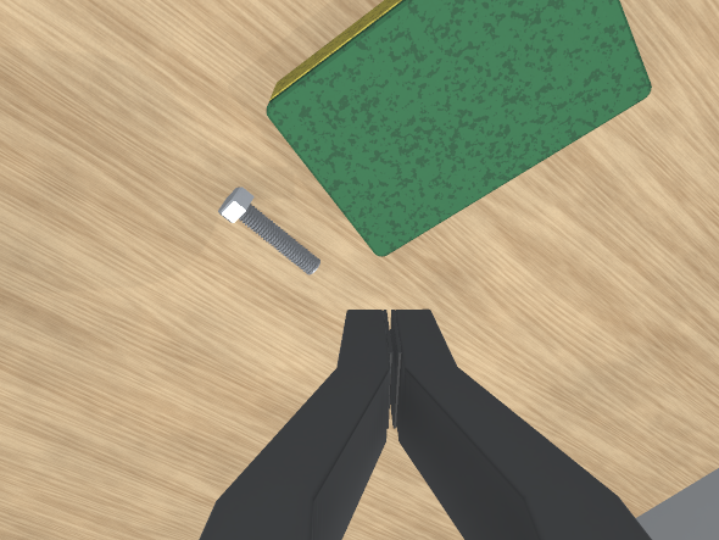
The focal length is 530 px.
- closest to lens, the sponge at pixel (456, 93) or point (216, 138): the sponge at pixel (456, 93)
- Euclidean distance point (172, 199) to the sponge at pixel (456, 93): 112 millimeters
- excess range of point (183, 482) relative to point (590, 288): 53 millimeters
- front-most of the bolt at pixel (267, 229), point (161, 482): the bolt at pixel (267, 229)
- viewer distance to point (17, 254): 207 millimeters
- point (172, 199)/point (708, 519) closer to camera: point (172, 199)
